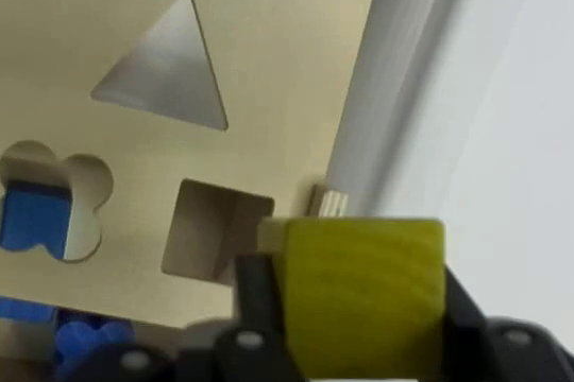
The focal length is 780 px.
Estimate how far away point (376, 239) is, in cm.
14.8
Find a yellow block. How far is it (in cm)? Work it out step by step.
Pixel: (361, 301)
Opposite edges: (282, 298), (444, 298)
Size in pixels = 444 - 282 = 162 px
Real size ≈ 2.9 cm
Depth = focal length × real size / size in pixels = 780 × 2.9 / 162 = 14.0 cm
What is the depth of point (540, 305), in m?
0.320
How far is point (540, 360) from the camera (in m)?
0.121
